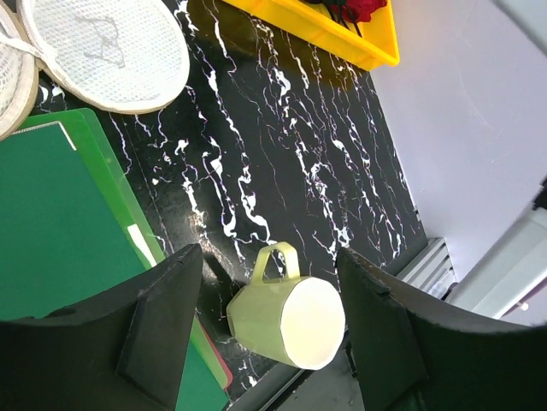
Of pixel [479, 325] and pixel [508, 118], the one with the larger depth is pixel [508, 118].
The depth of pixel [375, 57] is 61.0 cm.
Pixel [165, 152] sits 36.2 cm from the camera.
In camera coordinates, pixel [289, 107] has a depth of 49.9 cm.
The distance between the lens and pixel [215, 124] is 41.0 cm.
